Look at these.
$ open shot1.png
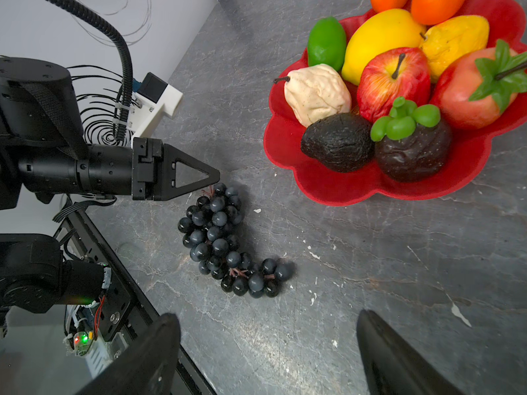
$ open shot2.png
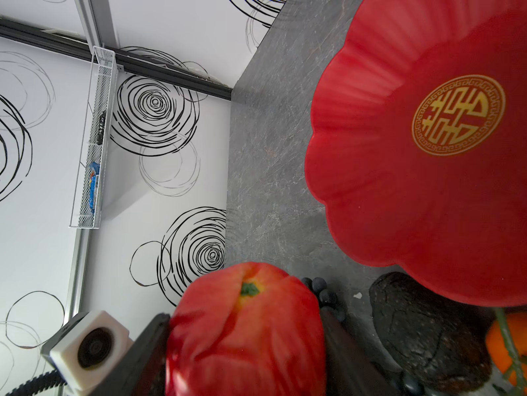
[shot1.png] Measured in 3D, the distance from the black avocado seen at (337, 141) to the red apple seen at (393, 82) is 68 mm.
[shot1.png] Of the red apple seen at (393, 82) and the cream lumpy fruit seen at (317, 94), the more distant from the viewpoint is the cream lumpy fruit.
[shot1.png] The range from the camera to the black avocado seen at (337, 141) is 221 mm.
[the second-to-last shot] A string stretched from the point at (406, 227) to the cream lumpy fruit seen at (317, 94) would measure 159 mm.
